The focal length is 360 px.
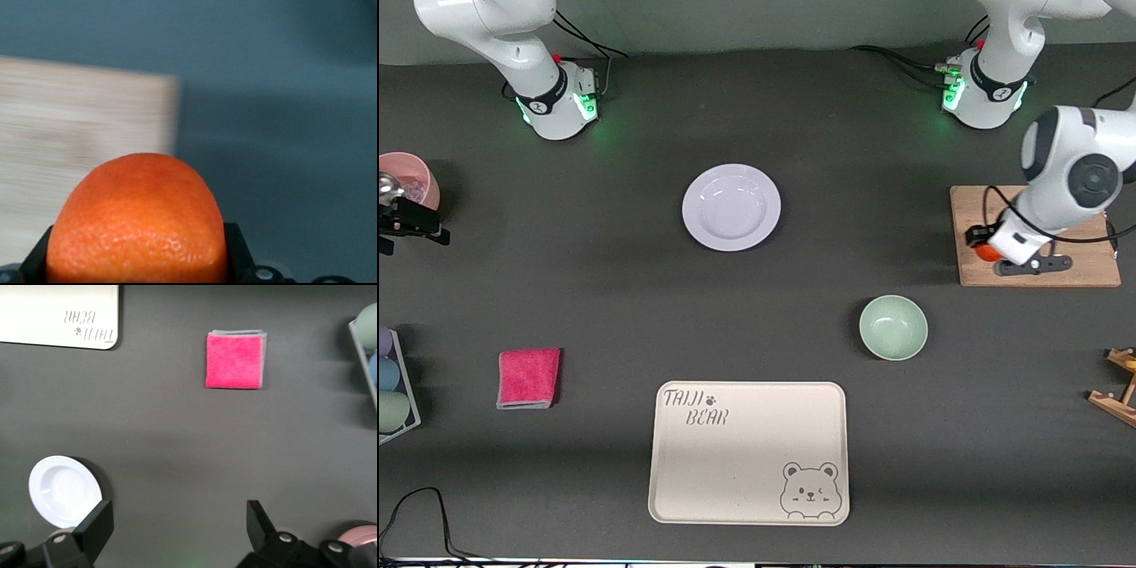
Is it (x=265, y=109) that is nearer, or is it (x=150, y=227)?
(x=150, y=227)

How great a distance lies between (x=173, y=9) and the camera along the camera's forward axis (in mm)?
221

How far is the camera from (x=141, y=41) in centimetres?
22.8

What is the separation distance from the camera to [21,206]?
0.26 meters

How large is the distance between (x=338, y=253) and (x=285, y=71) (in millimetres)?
156

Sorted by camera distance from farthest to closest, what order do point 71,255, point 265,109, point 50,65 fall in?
point 265,109 → point 50,65 → point 71,255

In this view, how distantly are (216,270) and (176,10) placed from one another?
0.16 meters

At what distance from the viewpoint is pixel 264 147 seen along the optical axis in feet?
0.85

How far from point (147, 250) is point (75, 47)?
0.16 meters

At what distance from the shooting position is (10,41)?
22.5 centimetres

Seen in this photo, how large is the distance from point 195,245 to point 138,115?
0.13m

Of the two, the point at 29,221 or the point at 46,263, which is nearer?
the point at 46,263

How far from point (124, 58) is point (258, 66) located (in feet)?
0.29

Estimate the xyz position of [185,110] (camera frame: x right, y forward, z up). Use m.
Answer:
(-0.002, 0.246, 0.021)

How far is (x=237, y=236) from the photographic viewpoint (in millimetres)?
145

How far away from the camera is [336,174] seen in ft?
0.88

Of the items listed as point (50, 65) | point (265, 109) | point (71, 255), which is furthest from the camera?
point (265, 109)

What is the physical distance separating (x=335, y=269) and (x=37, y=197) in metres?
0.24

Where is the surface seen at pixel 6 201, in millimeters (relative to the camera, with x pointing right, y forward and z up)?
(-134, 257, -44)

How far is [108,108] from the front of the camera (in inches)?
9.12

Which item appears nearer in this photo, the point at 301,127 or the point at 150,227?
the point at 150,227

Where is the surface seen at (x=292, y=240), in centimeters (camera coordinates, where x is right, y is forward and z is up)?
(8.1, 28.8, -7.7)

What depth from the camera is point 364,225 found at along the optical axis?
285 millimetres
